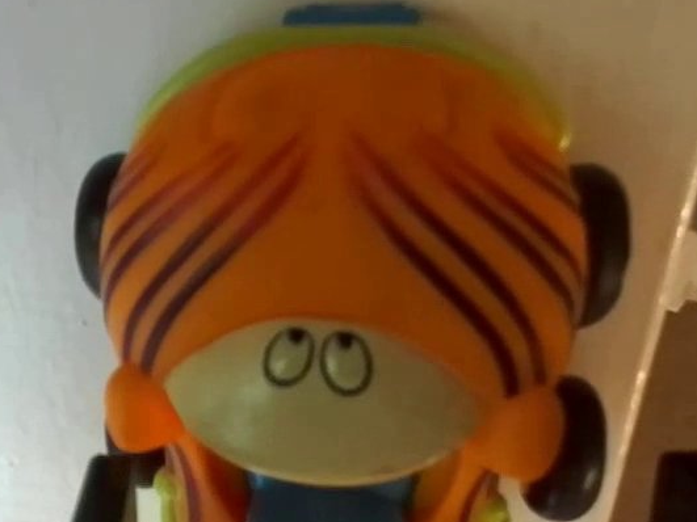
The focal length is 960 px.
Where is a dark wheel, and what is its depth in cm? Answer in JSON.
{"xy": [600, 190], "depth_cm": 16.1}
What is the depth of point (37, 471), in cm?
23.6
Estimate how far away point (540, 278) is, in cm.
13.8
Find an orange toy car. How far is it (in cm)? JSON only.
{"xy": [349, 245], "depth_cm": 13.6}
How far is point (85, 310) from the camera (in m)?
0.214
